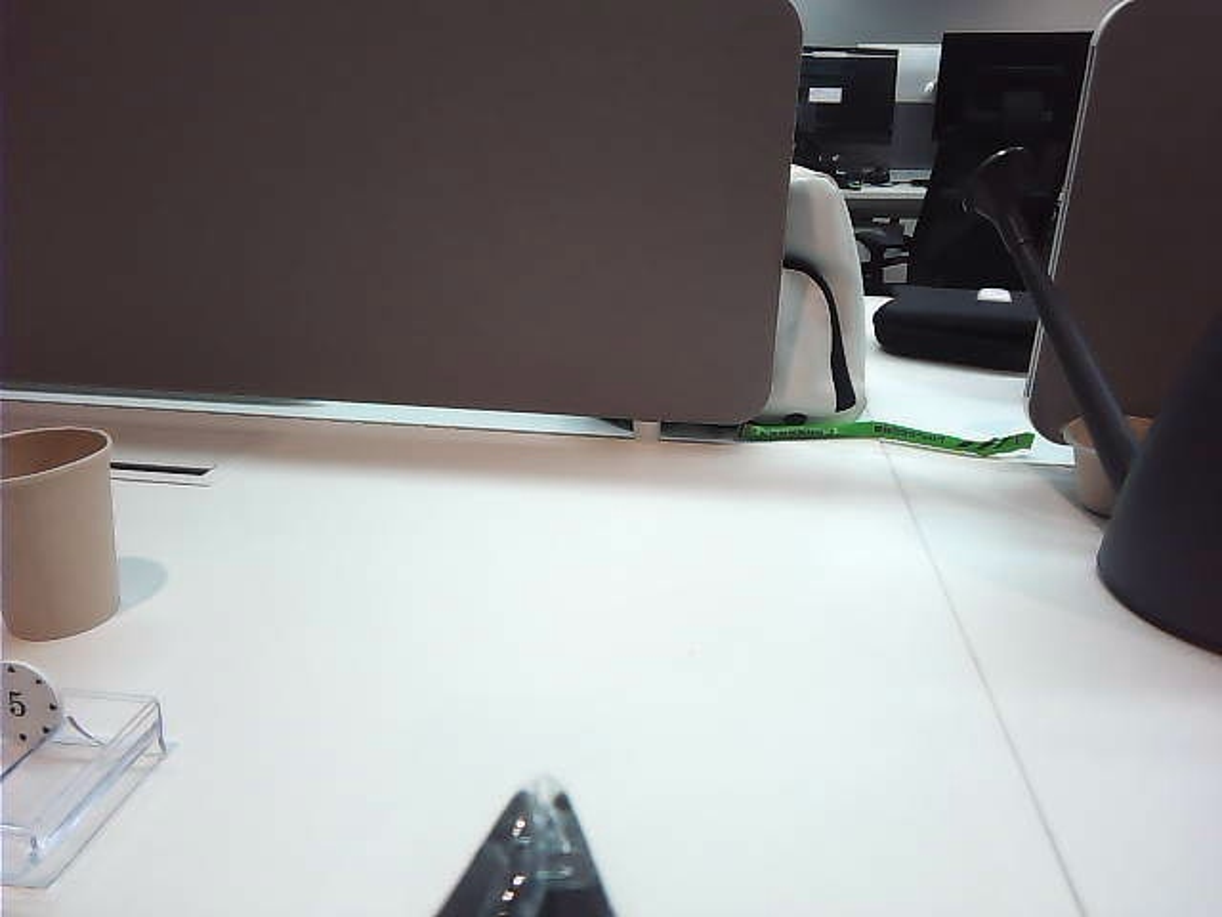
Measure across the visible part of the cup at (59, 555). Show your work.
Actual size ≈ 11.1 cm
Opposite edges: (59, 428), (59, 637)
Apparent size = 637 - 428 = 209 px
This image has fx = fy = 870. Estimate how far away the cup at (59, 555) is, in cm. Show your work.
Distance = focal length · actual size / apparent size = 870 · 11.1 / 209 = 46.2 cm
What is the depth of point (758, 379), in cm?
69.6
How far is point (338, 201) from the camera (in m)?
0.681
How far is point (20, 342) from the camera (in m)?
0.768
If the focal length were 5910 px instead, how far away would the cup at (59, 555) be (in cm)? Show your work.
Distance = focal length · actual size / apparent size = 5910 · 11.1 / 209 = 313.9 cm
